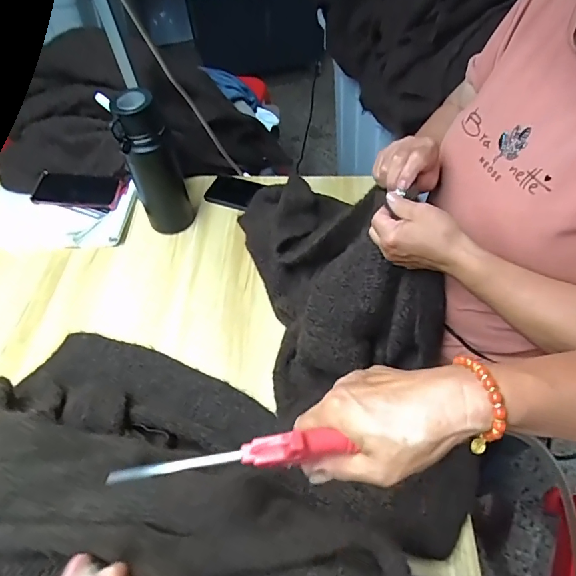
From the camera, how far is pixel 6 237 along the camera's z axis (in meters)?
0.792

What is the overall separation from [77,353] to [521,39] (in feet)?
2.389

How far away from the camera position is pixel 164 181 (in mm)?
732

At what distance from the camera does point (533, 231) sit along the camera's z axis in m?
0.407

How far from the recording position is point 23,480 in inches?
13.76

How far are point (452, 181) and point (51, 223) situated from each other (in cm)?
70.1

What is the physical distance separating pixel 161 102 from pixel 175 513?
2.414 ft

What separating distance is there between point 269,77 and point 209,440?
2341mm

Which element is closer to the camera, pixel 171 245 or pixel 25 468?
pixel 25 468

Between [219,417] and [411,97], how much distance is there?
2.080ft

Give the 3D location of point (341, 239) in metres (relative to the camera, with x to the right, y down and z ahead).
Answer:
(0.073, -0.066, 0.594)

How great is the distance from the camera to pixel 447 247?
425 mm

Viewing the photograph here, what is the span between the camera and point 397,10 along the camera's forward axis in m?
0.745

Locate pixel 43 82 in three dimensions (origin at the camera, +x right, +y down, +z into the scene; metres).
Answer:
(-0.497, -0.417, 0.880)

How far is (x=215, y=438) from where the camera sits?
542 mm

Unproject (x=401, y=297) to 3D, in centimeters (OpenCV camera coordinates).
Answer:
(13.8, 1.1, 52.9)

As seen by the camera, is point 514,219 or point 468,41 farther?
point 468,41

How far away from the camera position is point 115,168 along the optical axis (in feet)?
2.776

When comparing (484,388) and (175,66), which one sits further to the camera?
(175,66)

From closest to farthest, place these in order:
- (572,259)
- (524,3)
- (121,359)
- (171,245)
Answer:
(572,259) → (524,3) → (121,359) → (171,245)

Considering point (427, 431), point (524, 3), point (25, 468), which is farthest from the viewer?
point (524, 3)

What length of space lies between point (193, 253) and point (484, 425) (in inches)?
24.33

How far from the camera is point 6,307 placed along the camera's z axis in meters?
0.704
